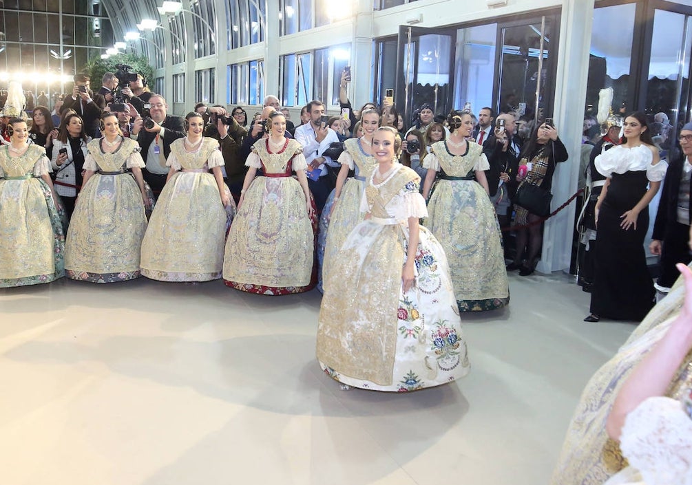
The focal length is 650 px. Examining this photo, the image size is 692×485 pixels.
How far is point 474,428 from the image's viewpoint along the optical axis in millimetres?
3317

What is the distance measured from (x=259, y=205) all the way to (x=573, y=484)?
4021mm

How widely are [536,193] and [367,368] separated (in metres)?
3.27

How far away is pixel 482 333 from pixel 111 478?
9.20 ft

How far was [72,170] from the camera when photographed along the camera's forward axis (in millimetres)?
6335

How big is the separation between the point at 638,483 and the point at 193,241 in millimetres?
4658

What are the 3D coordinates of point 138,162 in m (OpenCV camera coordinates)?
(-1.82, -0.70, 5.73)

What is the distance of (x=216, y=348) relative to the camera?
14.2 ft

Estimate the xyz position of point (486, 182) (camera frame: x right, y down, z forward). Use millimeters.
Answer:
(1142, -487, 5251)

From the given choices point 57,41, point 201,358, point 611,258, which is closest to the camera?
point 201,358

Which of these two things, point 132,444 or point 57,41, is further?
point 57,41

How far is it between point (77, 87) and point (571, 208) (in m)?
5.61

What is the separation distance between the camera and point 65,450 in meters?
3.02

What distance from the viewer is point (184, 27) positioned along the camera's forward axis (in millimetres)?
23078

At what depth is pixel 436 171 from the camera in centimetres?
530

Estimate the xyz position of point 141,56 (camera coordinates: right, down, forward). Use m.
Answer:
(-9.00, -8.19, 28.68)

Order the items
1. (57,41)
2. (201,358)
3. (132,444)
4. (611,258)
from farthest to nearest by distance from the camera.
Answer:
(57,41) > (611,258) > (201,358) > (132,444)

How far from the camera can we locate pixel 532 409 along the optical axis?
3533 millimetres

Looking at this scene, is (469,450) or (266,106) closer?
(469,450)

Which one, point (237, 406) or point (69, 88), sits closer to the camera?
point (237, 406)

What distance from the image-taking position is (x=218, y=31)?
18730mm

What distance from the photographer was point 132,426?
326cm

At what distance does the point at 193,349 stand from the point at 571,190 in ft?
13.3
